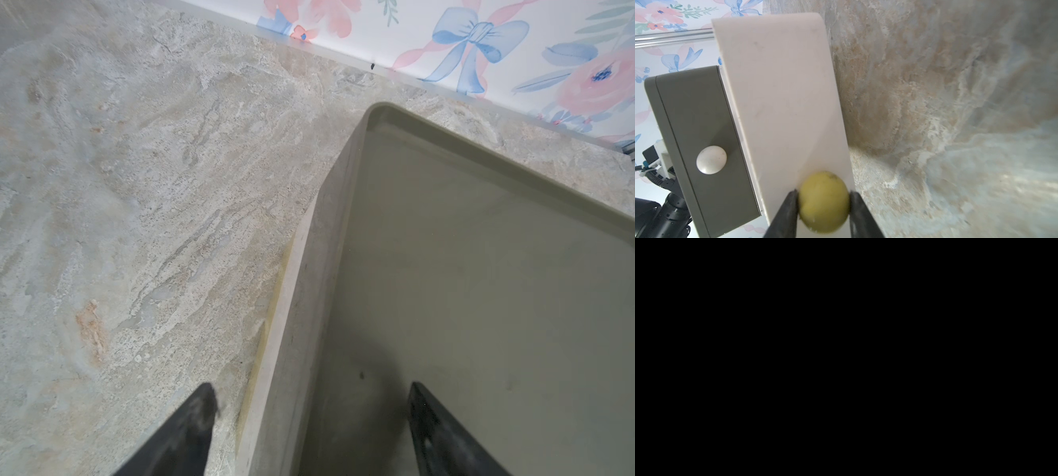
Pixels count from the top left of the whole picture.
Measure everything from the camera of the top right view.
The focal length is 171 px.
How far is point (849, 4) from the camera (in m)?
0.19
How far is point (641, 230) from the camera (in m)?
0.31
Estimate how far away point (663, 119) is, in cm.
18.8
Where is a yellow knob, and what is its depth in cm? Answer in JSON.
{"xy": [823, 206], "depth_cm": 7.9}
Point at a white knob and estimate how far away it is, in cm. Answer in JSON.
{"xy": [710, 160], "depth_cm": 19.3}
